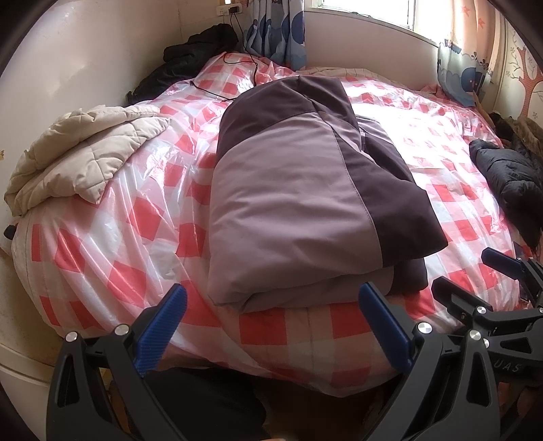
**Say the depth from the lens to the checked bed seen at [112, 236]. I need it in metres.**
0.222 m

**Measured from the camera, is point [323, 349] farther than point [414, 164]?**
No

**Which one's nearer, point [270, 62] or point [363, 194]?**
Point [363, 194]

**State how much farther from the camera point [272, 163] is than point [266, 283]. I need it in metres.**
0.035 m

